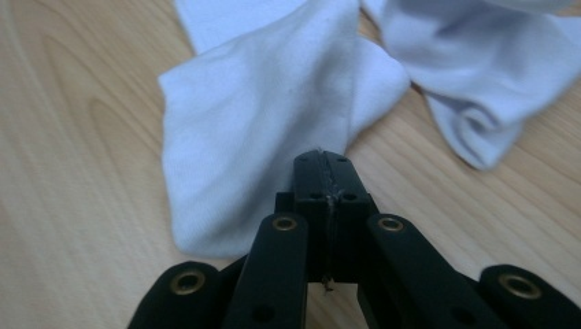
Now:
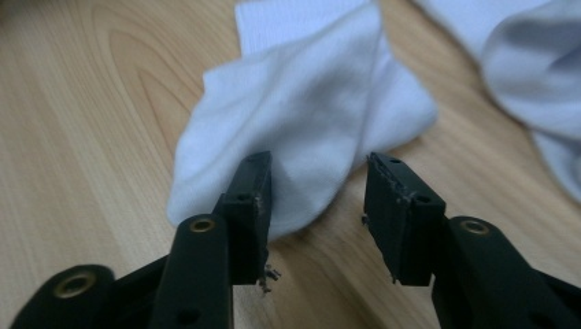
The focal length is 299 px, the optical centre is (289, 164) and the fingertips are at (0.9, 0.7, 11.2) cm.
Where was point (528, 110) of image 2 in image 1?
[422, 75]
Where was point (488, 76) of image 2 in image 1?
[387, 42]
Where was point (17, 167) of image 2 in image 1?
out of view
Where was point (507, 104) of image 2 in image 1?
[408, 71]
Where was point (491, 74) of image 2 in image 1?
[389, 41]
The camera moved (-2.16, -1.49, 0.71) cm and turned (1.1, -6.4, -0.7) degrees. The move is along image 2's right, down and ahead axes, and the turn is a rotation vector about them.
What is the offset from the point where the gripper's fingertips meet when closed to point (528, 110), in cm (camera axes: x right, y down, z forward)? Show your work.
Match in image 1: (422, 75)
Lens distortion: small
Without the rotation = (422, 75) rotated by (-1.1, 6.4, 0.7) degrees = (465, 78)
Shift in x = 465 - 528 = -63 px
Pixels from centre = 465 - 289 = 176 px
Depth = (focal length * move right - pixels from centre * move ahead) / shift = (299 * (-2.16) - 176 * 0.71) / (-63) = (-645.84 - 124.96) / (-63) = -770.8 / (-63) = 12.2 cm
Right of the camera = (x - centre x) * depth / focal length = (528 - 289) * 12.2 / 299 = 9.8 cm
Down from the camera = (y - centre y) * depth / focal length = (110 - 164) * 12.2 / 299 = -2.2 cm
From the fingertips = (right, down, depth) - fingertips = (9.8, -2.2, 12.2) - (0.9, 0.7, 11.2) = (8.9, -2.9, 1.0) cm
Between the fingers? no
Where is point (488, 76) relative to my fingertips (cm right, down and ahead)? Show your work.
Match in image 1: (387, 42)
Lens distortion: small
Without the rotation = (387, 42) rotated by (-1.1, 6.4, 0.7) degrees = (426, 45)
Shift in x = 426 - 488 = -62 px
Pixels from centre = 426 - 289 = 137 px
Depth = (focal length * move right - pixels from centre * move ahead) / shift = (299 * (-2.16) - 137 * 0.71) / (-62) = (-645.84 - 97.27) / (-62) = -743.11 / (-62) = 12.0 cm
Right of the camera = (x - centre x) * depth / focal length = (488 - 289) * 12.0 / 299 = 8.0 cm
Down from the camera = (y - centre y) * depth / focal length = (76 - 164) * 12.0 / 299 = -3.5 cm
From the fingertips = (right, down, depth) - fingertips = (8.0, -3.5, 12.0) - (0.9, 0.7, 11.2) = (7.1, -4.2, 0.8) cm
Between the fingers? no
